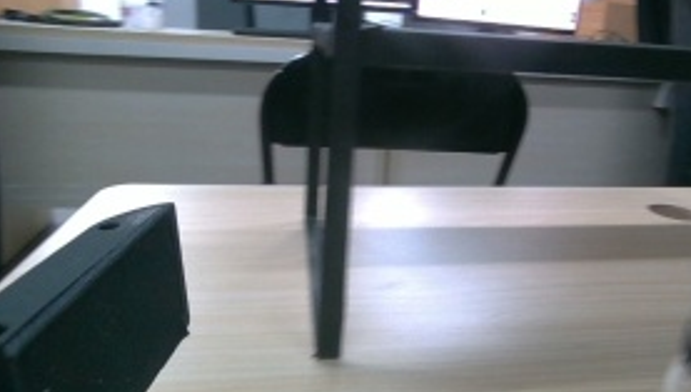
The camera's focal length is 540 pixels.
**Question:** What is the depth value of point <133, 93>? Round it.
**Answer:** Approx. 144 centimeters.

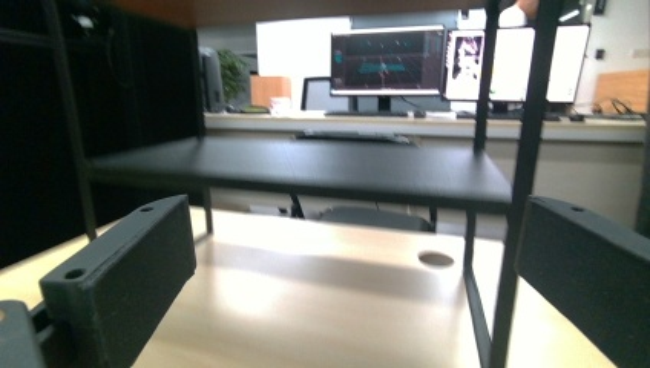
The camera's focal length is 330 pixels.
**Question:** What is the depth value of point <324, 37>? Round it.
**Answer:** Approx. 393 centimeters.

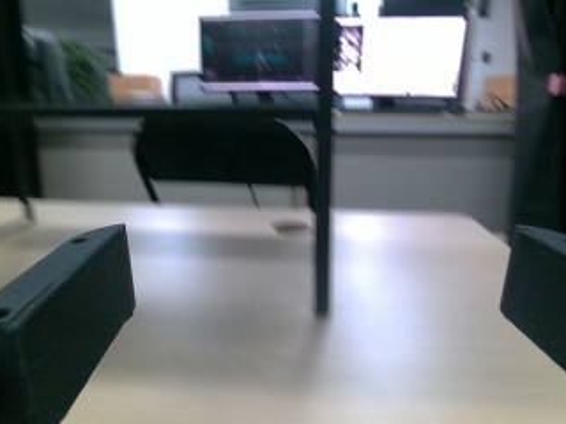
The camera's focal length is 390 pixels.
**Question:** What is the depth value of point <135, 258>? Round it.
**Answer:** Approx. 40 centimeters.

